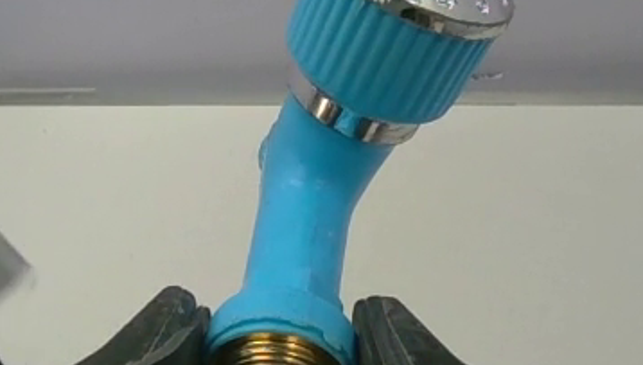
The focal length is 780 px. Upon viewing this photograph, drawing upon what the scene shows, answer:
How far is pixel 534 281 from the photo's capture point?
2.045 feet

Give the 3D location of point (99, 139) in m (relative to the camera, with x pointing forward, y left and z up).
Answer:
(0.899, 0.259, 0.050)

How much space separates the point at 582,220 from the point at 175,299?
0.578m

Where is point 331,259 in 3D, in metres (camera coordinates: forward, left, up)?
(0.145, -0.002, -0.014)

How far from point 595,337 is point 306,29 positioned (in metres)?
0.500

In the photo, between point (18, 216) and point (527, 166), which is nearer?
point (527, 166)

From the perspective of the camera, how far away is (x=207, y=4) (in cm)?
84.6

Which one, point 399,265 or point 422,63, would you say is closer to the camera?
point 422,63

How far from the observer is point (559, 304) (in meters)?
0.603

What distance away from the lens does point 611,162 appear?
0.696 m

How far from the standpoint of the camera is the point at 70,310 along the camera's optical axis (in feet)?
2.341

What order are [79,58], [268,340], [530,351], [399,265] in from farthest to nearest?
1. [79,58]
2. [399,265]
3. [530,351]
4. [268,340]

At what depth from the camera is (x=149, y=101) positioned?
3.112 ft

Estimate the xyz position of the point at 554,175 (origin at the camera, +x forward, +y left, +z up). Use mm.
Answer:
(702, -208, 6)

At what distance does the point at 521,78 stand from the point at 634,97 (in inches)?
4.32

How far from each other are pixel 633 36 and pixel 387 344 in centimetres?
70.3

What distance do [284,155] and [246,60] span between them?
75.0 centimetres

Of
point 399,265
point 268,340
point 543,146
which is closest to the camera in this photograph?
point 268,340

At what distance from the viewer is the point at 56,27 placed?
93.4 cm

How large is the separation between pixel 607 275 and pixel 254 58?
45.8 centimetres

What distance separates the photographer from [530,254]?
25.34 inches

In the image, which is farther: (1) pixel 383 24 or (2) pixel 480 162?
(2) pixel 480 162

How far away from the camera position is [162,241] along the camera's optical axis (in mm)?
753
